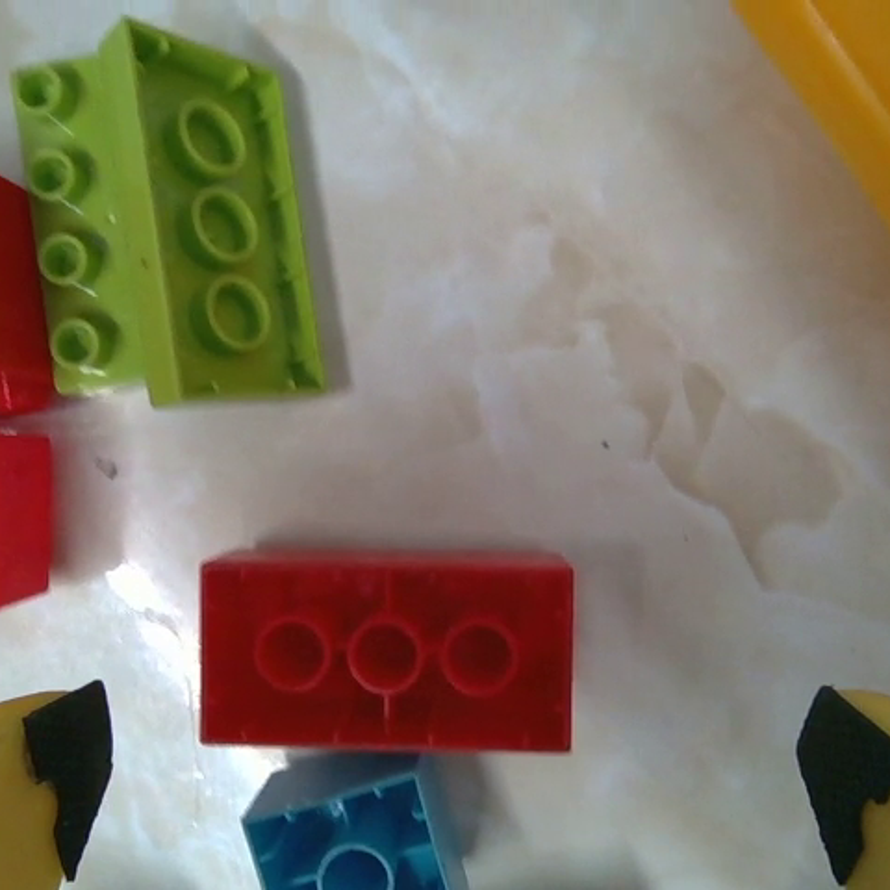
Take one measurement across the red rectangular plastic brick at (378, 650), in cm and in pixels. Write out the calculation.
Actual span ≈ 6.3 cm
Endpoints: (202, 649), (571, 652)
Apparent span = √((571 − 202)² + (652 − 649)²) = 369 px
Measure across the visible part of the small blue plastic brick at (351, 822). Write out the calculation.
Actual span ≈ 3.6 cm
Endpoints: (241, 822), (445, 822)
Apparent span = 445 − 241 = 204 px
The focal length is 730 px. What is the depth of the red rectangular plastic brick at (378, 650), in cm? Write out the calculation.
Depth = focal length × actual span ÷ apparent span = 730 × 6.3 ÷ 369 = 12.5 cm
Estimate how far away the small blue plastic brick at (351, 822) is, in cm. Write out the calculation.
Depth = focal length × actual span ÷ apparent span = 730 × 3.6 ÷ 204 = 12.9 cm
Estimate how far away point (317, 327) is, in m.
0.147
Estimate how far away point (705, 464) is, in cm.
14.5
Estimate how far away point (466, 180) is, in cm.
14.6
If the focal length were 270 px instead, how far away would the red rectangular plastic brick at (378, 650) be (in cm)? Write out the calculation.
Depth = focal length × actual span ÷ apparent span = 270 × 6.3 ÷ 369 = 4.6 cm
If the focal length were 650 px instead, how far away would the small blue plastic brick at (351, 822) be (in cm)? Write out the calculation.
Depth = focal length × actual span ÷ apparent span = 650 × 3.6 ÷ 204 = 11.5 cm
